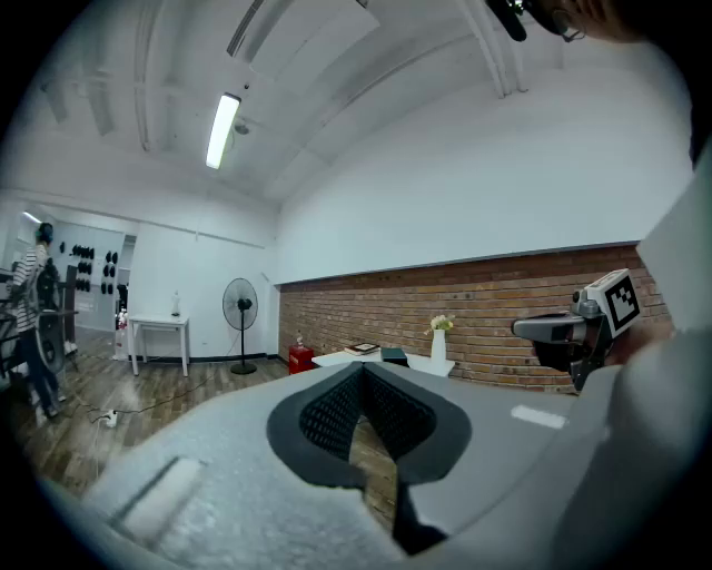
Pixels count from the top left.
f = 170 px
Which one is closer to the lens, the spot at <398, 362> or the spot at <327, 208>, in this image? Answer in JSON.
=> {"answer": "spot at <398, 362>"}
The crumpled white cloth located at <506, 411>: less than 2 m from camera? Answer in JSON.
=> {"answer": null}
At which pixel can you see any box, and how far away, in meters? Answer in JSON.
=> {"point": [393, 354], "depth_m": 1.04}
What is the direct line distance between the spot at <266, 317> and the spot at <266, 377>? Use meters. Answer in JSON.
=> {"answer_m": 1.18}
